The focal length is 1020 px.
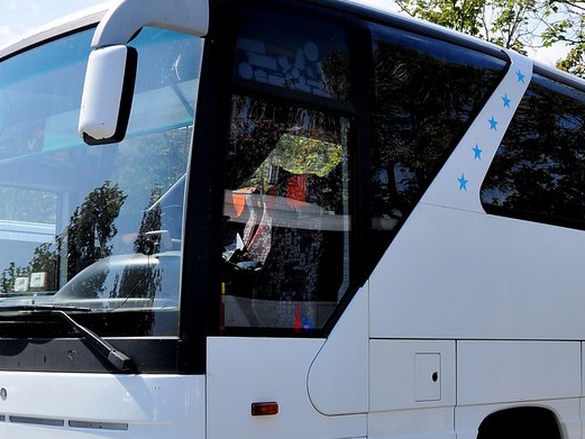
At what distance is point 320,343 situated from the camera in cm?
489

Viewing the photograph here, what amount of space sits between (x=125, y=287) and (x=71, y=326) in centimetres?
32

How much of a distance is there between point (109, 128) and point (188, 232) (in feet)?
2.12

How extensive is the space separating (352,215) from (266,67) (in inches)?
33.3

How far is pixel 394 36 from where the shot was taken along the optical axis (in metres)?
5.69

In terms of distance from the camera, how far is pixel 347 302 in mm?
5053

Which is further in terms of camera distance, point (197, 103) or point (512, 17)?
point (512, 17)

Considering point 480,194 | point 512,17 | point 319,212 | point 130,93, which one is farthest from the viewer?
point 512,17

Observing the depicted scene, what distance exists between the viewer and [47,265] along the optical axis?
16.9ft

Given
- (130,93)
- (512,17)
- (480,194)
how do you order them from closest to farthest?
(130,93) < (480,194) < (512,17)

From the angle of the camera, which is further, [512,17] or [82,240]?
[512,17]

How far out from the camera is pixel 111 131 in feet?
13.6

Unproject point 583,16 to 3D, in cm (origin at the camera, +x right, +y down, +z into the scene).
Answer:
(562, -394, 1946)

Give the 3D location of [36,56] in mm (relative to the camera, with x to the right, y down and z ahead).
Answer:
(-1351, -862, 5695)

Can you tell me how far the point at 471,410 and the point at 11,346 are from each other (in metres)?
2.50

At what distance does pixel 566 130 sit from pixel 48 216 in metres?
3.58

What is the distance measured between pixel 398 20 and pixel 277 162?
136 centimetres

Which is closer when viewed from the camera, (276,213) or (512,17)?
(276,213)

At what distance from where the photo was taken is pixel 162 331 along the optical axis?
4.54 m

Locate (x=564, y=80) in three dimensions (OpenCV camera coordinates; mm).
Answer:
(1919, -988, 7100)

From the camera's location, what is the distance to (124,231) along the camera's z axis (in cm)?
486

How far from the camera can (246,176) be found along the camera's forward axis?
4776 millimetres

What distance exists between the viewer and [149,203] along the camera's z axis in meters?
4.80
